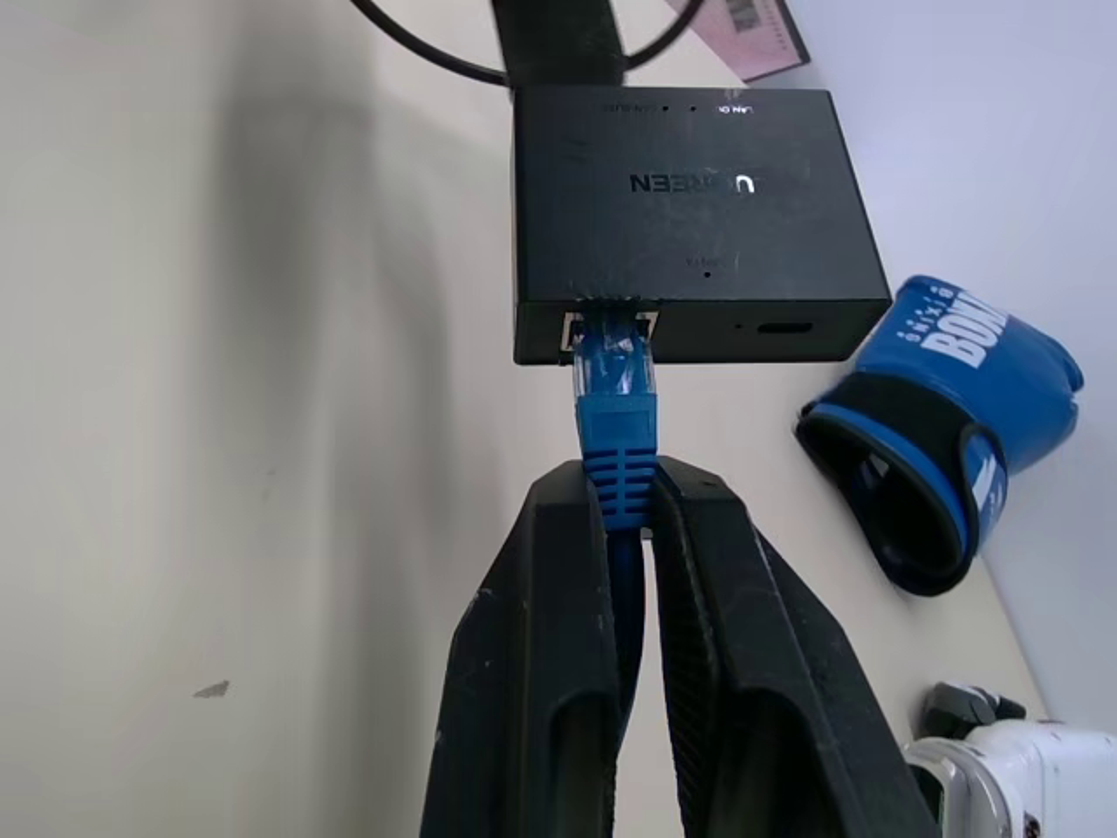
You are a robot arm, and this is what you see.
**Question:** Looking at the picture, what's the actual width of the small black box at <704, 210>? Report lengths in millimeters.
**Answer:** 57mm.

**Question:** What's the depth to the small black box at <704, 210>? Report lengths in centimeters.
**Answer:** 10.9cm.

